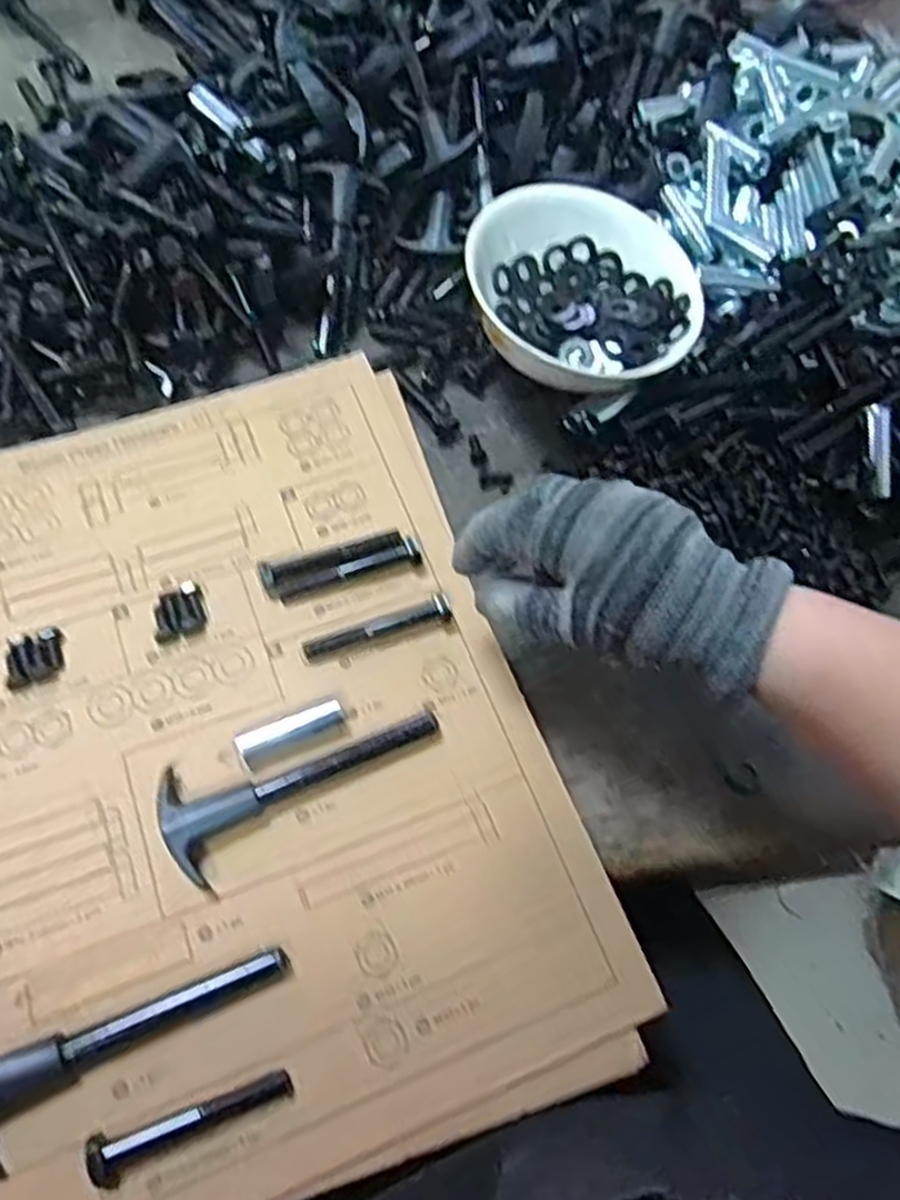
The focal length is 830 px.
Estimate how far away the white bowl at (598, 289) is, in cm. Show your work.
Opposite edges: (470, 289), (702, 289)
Actual size ~ 13.7 cm
Size in the image = 702 - 470 = 232 px
Depth = focal length * actual size / size in the image = 830 * 13.7 / 232 = 49.0 cm
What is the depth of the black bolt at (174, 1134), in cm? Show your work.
Opposite edges: (86, 1169), (293, 1093)
Actual size ~ 8.5 cm
Size in the image = sqrt((293 - 86)**2 + (1169 - 1093)**2) = 221 px
Depth = focal length * actual size / size in the image = 830 * 8.5 / 221 = 31.9 cm
